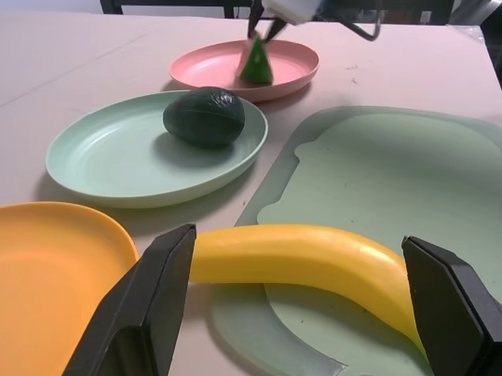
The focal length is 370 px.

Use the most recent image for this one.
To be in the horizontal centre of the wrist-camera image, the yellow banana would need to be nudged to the left.
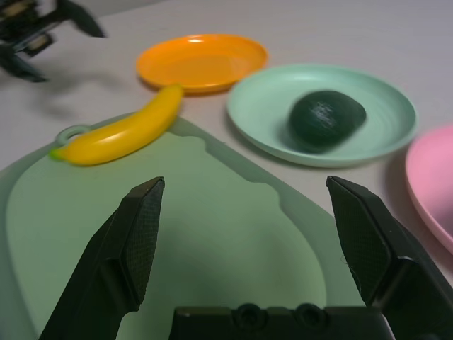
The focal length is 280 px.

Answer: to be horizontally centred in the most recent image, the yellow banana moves right.
